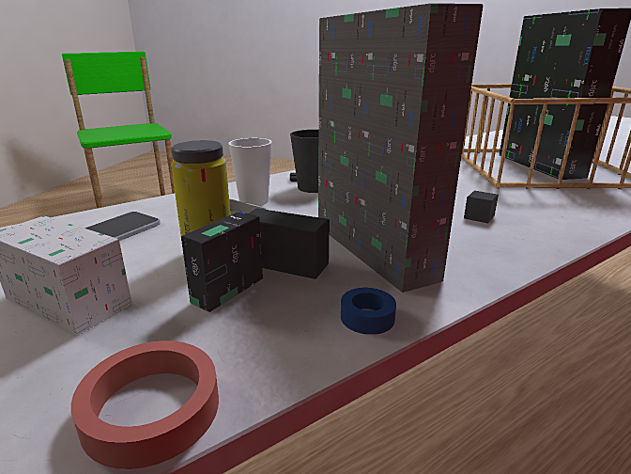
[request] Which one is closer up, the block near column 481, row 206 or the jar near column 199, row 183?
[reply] Looks like the jar.
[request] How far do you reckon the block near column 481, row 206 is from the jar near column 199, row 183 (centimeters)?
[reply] Roughly 41 centimetres in a straight line.
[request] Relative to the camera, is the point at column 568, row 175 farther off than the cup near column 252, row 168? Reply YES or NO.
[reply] YES
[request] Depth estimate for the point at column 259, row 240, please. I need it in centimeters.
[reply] Depth: 47 centimetres.
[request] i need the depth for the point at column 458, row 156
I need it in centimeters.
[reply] It's 43 centimetres away.
